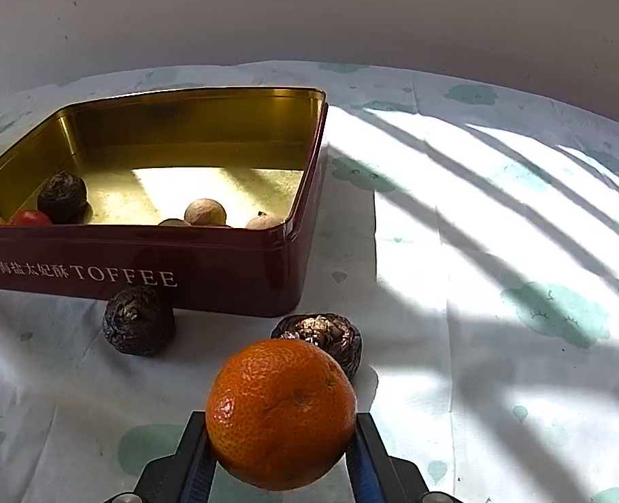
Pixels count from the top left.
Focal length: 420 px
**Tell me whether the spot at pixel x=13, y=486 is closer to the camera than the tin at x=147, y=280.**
yes

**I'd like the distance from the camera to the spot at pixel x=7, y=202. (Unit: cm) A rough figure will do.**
26

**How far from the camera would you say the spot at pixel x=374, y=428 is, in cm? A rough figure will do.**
10

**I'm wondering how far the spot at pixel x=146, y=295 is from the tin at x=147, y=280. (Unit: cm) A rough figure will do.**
1

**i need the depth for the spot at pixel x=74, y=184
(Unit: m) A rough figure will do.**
0.26

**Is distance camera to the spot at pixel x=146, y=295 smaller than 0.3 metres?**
yes

